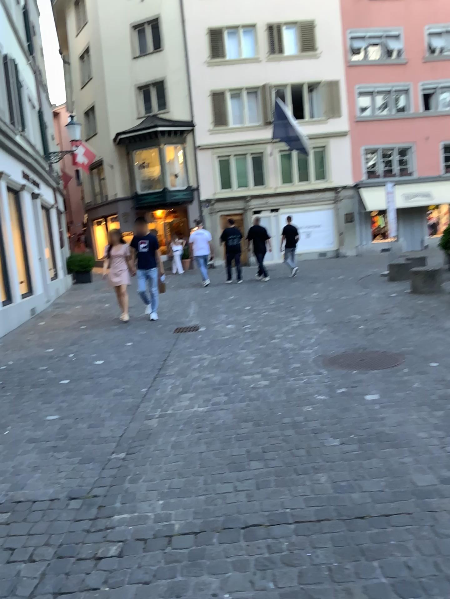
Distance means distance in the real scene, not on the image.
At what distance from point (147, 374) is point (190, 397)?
3.02 feet

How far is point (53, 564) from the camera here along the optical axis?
2076mm

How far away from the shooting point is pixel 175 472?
2.74 metres

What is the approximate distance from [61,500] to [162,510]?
1.90 feet

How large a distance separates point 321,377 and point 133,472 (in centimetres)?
196

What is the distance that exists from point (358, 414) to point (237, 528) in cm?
143

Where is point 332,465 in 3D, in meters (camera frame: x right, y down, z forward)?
(0.57, 0.90, 2.61)

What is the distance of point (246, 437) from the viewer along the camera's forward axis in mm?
3109

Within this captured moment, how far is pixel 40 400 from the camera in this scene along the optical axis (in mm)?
4270

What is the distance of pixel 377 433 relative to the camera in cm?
296

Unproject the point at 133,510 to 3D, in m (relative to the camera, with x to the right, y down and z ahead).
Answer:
(-0.43, 1.04, 2.41)

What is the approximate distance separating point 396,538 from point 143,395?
103 inches

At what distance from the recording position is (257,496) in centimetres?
239

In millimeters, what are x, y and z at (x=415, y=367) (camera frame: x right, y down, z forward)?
(1604, 627, 4215)

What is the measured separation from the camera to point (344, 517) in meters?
2.14

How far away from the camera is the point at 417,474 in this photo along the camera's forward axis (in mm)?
2447

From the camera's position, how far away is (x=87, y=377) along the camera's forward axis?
16.0 ft
